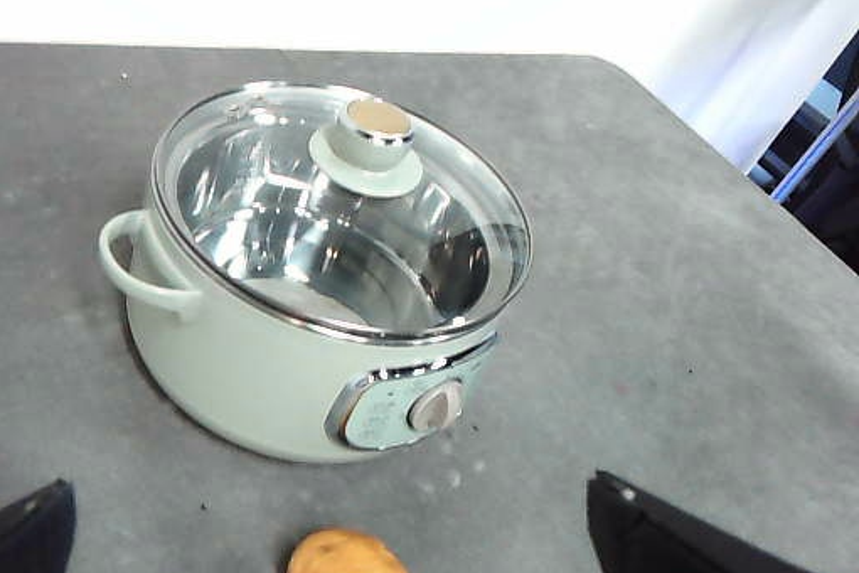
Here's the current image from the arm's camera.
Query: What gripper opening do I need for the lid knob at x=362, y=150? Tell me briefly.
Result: Just about 0.060 metres.
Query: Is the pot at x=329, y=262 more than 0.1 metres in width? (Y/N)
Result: Y
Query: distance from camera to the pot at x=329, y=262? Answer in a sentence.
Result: I'd say 0.575 metres.
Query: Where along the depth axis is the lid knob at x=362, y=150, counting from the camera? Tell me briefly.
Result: Approximately 0.433 metres.
